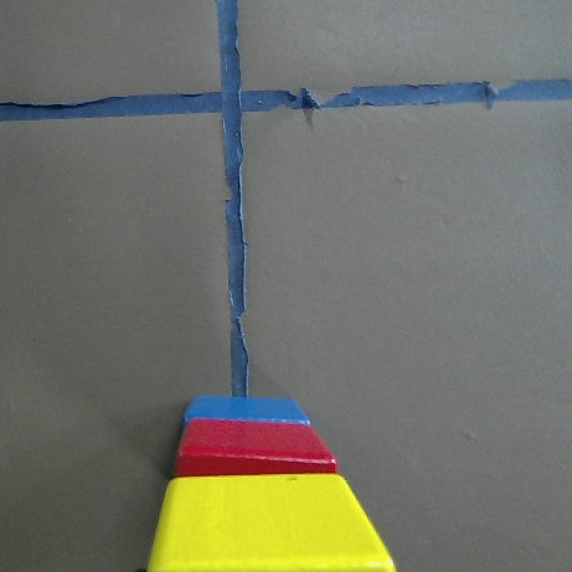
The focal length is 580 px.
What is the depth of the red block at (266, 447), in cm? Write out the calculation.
Physical size ~ 5.1 cm
Endpoints: (179, 447), (328, 447)
Apparent size = 328 - 179 = 149 px
Distance = focal length * physical size / apparent size = 580 * 5.1 / 149 = 19.9 cm
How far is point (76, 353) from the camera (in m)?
0.278
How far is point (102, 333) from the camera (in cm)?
27.8
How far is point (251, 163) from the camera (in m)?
0.280
